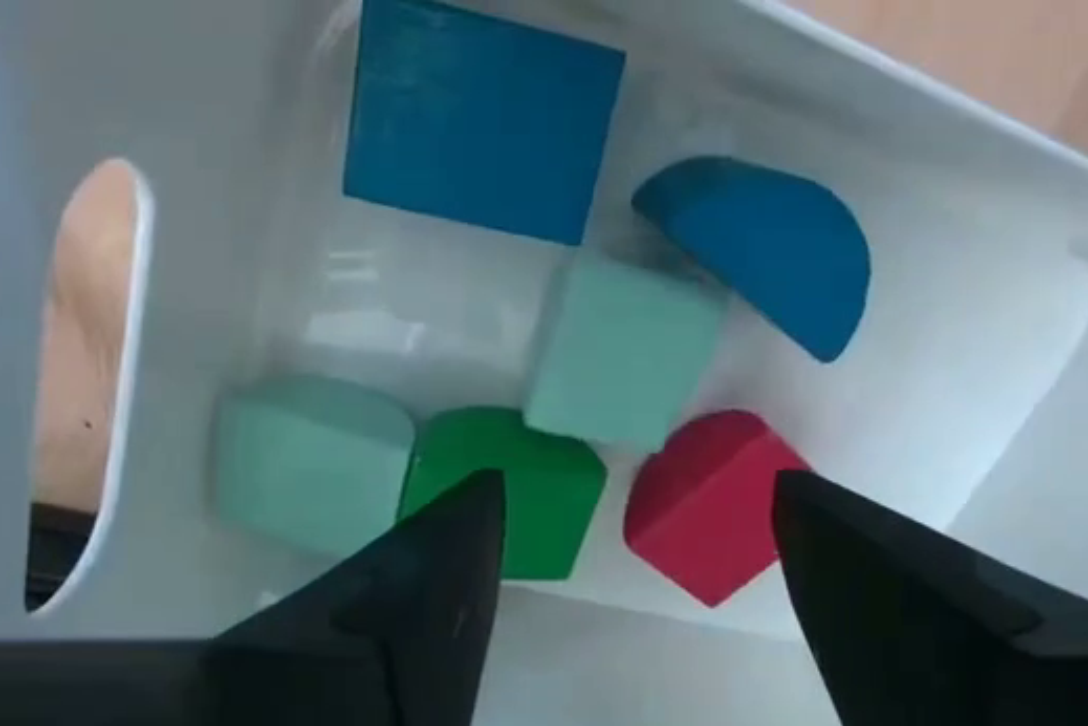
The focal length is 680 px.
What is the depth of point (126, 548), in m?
0.101
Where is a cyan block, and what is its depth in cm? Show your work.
Location: (315, 437)
Endpoints: (215, 438), (401, 483)
Apparent size = sqrt((401 - 215)^2 + (483 - 438)^2) = 191 px
True size: about 3.7 cm
Depth = focal length * true size / apparent size = 680 * 3.7 / 191 = 13.2 cm
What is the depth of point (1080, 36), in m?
0.131
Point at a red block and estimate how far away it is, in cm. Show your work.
Location: (701, 494)
Endpoints: (655, 566), (781, 440)
Apparent size = sqrt((781 - 655)^2 + (566 - 440)^2) = 178 px
True size: about 3.8 cm
Depth = focal length * true size / apparent size = 680 * 3.8 / 178 = 14.5 cm
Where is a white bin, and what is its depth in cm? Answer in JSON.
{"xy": [1017, 410], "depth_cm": 17.0}
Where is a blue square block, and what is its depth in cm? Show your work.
Location: (483, 91)
Endpoints: (355, 91), (602, 148)
Apparent size = sqrt((602 - 355)^2 + (148 - 91)^2) = 253 px
True size: about 3.8 cm
Depth = focal length * true size / apparent size = 680 * 3.8 / 253 = 10.2 cm
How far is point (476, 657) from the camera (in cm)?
9.0
